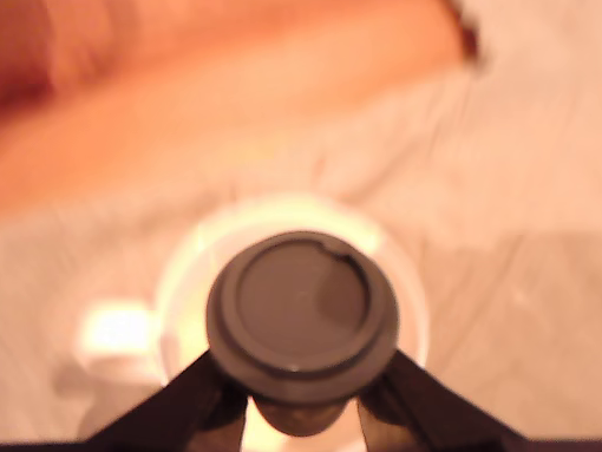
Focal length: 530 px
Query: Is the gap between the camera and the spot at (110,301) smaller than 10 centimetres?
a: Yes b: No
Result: b: No
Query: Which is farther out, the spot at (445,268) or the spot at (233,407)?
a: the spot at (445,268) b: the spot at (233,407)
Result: a: the spot at (445,268)
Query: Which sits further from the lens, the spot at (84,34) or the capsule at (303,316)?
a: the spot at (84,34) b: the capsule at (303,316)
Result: a: the spot at (84,34)
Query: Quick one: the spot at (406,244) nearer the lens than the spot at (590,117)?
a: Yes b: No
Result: a: Yes
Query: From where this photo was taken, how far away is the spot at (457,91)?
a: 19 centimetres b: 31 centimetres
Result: b: 31 centimetres
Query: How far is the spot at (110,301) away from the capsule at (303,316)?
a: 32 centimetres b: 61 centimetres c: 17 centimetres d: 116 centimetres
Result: c: 17 centimetres
